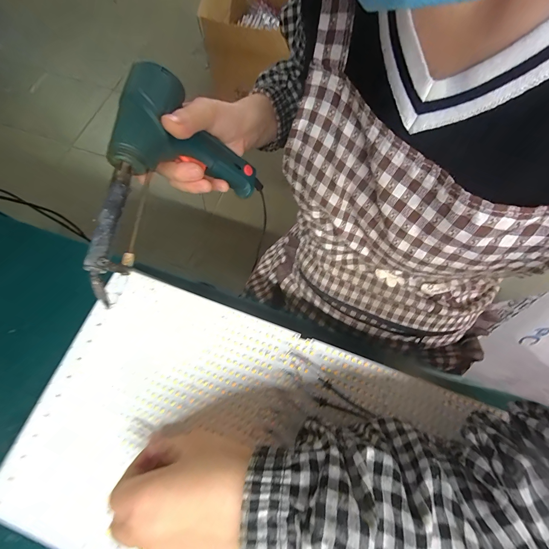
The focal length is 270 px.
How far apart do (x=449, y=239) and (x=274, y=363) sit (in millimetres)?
186

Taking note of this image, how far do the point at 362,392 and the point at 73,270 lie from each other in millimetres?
375

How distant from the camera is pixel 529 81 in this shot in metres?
0.131

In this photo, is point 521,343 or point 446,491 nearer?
point 446,491

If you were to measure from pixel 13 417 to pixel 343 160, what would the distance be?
0.410 meters

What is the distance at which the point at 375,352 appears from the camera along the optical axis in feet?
1.207

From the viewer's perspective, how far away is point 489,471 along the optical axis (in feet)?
0.490

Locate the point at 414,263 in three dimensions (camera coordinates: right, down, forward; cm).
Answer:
(11.7, -1.0, 22.2)

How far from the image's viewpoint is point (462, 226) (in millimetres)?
175

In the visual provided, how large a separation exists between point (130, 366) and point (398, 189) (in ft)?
0.957

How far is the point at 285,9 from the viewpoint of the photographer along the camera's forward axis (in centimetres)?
30.1

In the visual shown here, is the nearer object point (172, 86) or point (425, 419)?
point (172, 86)

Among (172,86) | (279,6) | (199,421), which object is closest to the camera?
(172,86)

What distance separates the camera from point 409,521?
139 millimetres

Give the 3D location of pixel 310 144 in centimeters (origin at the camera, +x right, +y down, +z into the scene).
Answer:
(3.1, -11.1, 22.7)

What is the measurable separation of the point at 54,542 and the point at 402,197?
15.80 inches

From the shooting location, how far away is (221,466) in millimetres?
171

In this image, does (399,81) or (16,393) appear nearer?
(399,81)

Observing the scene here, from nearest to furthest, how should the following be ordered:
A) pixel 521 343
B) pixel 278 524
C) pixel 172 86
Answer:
pixel 278 524
pixel 172 86
pixel 521 343

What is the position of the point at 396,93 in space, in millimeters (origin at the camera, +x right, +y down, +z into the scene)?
(79, -118, 173)

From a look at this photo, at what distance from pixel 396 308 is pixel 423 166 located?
0.625 ft

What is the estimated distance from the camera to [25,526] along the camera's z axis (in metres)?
0.227

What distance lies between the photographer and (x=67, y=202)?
126.0 centimetres
